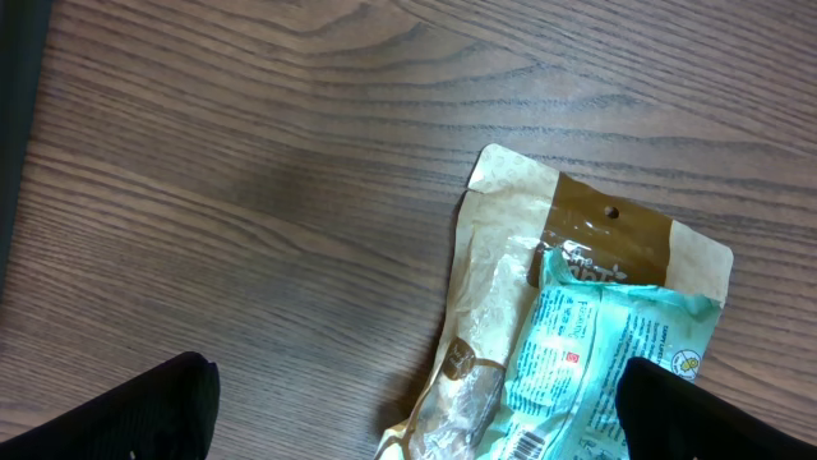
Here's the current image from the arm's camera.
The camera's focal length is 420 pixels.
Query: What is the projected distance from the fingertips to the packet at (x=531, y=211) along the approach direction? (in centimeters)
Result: 12.6
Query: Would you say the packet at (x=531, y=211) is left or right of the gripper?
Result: right
